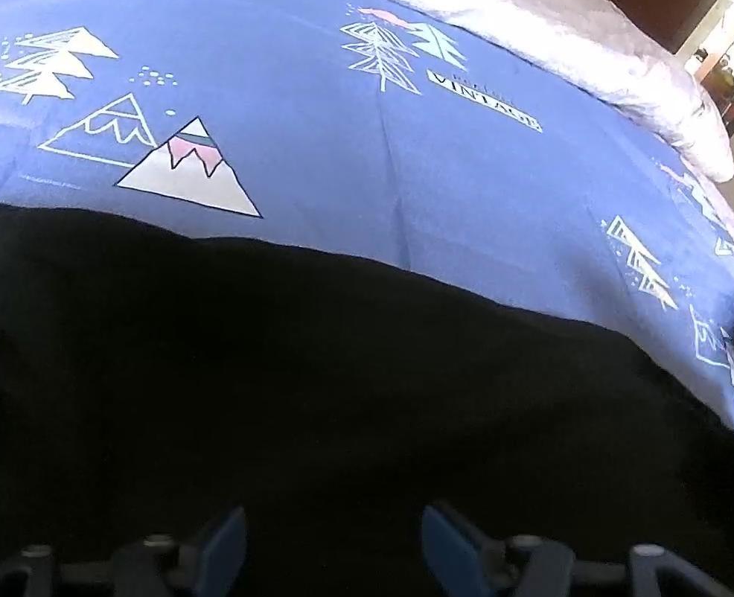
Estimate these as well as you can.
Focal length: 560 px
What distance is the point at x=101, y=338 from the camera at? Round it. 17 cm.
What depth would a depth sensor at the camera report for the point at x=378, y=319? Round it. 25 cm.
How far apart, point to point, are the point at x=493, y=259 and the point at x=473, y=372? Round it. 16 cm.
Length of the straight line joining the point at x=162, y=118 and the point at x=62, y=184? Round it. 10 cm.
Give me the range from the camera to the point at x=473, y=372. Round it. 26 cm.
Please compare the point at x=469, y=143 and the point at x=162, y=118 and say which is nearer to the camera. The point at x=162, y=118.
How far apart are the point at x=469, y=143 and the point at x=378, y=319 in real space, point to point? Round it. 33 cm.
